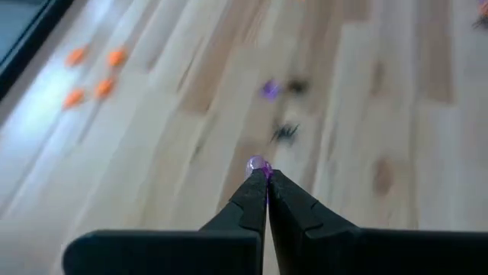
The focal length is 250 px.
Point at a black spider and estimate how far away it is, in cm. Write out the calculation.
Location: (285, 131)
Edges: (274, 131), (294, 134)
Size in the image = √((294 − 274)² + (134 − 131)²) = 20 px
Real size ≈ 2.2 cm
Distance from the camera = focal length × real size / size in the image = 250 × 2.2 / 20 = 27.5 cm
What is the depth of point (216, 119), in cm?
28.6
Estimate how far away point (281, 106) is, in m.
0.29
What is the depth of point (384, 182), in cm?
24.4
